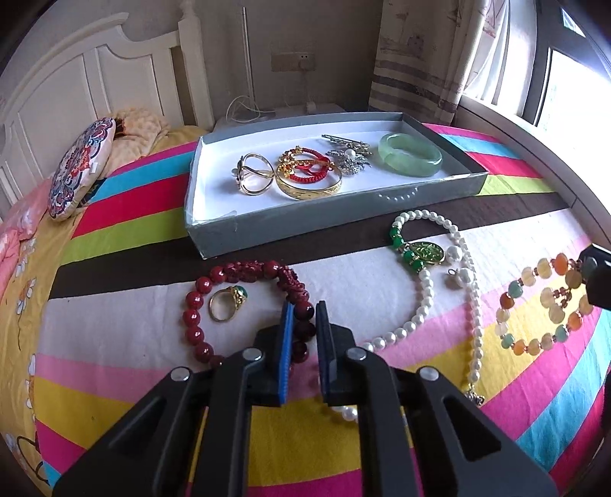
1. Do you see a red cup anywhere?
No
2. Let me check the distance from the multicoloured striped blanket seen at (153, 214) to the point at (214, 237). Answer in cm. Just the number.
10.9
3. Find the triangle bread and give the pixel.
Not in frame
